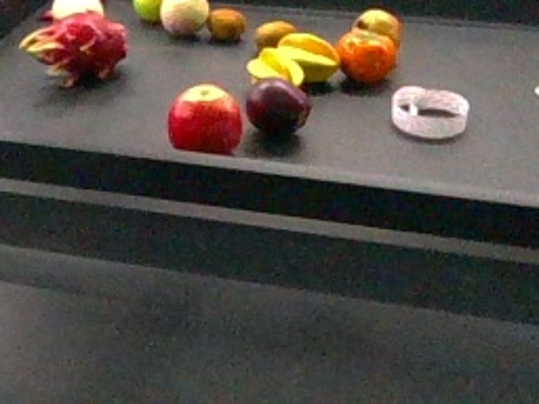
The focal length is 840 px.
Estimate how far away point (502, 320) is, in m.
0.772
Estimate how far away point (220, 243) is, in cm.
81.0
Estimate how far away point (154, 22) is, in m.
1.456
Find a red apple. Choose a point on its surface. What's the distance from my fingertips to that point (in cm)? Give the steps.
Where the fingertips would meet: at (256, 365), depth ≈ 10.0 cm
Red apple: at (205, 114), depth ≈ 103.3 cm
Forward = object depth - fingertip depth = 103.3 - 10.0 = 93.3 cm
Right of the fingertips ≈ 1.1 cm
Down from the fingertips ≈ -9.9 cm
Total distance = √(forward² + right² + down²) = √(93.3² + 1.1² + (-9.9)²) = 93.8 cm
